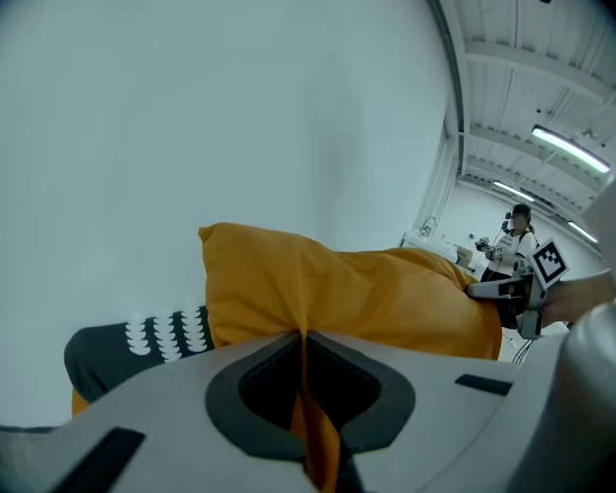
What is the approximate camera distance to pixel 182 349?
0.283 metres

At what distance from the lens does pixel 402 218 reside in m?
1.162

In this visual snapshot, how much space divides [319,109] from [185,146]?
1.102 ft

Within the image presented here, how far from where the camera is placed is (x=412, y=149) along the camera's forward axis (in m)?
0.852

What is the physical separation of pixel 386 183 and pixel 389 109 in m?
0.335

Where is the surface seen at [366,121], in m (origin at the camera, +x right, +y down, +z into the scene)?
(0.205, -0.435, 0.502)

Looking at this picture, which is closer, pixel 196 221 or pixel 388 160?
pixel 196 221

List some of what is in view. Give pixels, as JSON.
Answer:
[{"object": "pillow", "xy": [355, 293]}]

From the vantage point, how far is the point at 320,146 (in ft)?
1.400

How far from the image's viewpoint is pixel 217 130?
0.251m

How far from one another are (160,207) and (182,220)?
0.047 meters

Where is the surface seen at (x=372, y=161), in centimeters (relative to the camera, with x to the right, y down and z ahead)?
(26.1, -33.8, 62.2)

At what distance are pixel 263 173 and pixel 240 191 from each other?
66 millimetres

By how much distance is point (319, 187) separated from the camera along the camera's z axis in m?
0.489

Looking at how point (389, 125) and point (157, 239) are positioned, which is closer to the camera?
point (157, 239)

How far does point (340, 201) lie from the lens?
0.580 meters

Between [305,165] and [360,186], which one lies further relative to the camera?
[360,186]

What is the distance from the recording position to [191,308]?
33.8 cm
